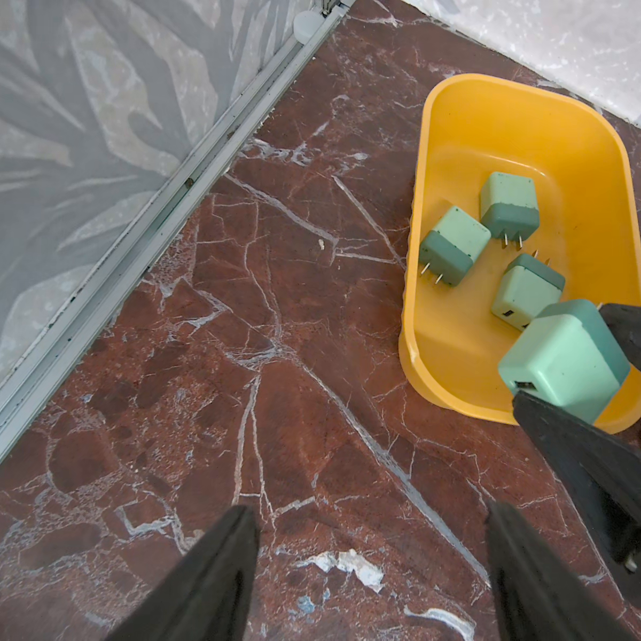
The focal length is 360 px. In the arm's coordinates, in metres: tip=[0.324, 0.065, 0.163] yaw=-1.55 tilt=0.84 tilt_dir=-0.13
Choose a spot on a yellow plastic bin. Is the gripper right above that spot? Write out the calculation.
Yellow plastic bin: pixel (524, 112)
Spot straight below the gripper: (333, 485)
Gap right in the image ~ 0.146 m
Gap up in the image ~ 0.266 m
Image right, in the arm's axes = (cos(yaw), sin(yaw)) = (cos(-1.55), sin(-1.55)) = (0.021, -1.000)
Image up, in the arm's axes = (-sin(yaw), cos(yaw)) = (1.000, 0.021)
Move = gap right * image right + gap up * image up = 0.146 * (0.021, -1.000) + 0.266 * (1.000, 0.021) = (0.269, -0.140) m
New position = tip + move = (0.324, 0.065) + (0.269, -0.140) = (0.593, -0.075) m
Length of the move = sqrt(0.269**2 + (-0.140)**2) = 0.303 m
Lined up (within 0.02 m)? 0.303 >= 0.02, so no
